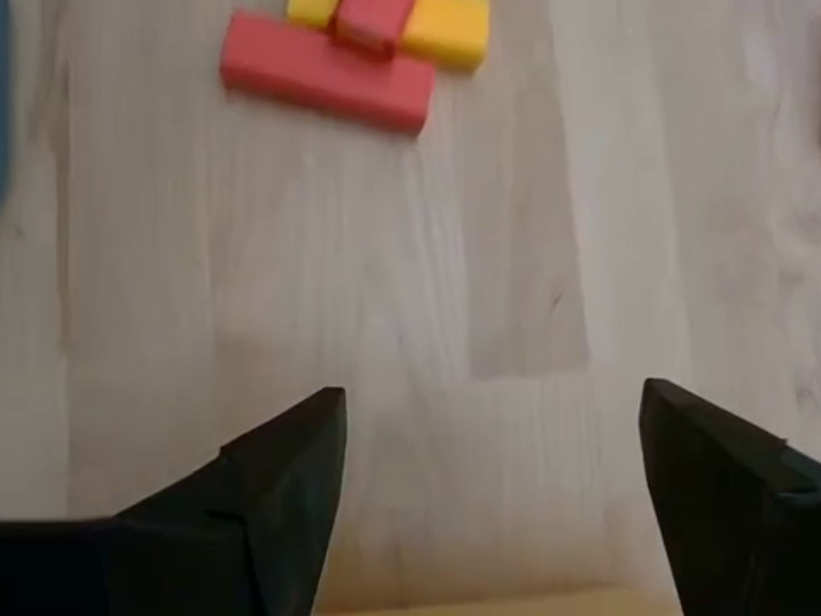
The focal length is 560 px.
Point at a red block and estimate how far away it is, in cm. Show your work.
Pixel: (286, 62)
Opposite edges: (225, 46), (427, 97)
Apparent size = √((427 - 225)² + (97 - 46)²) = 208 px
True size ≈ 7.3 cm
Depth = focal length × true size / apparent size = 560 × 7.3 / 208 = 19.7 cm
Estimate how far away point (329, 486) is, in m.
0.087
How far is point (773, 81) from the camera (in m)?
0.251
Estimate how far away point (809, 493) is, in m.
0.063
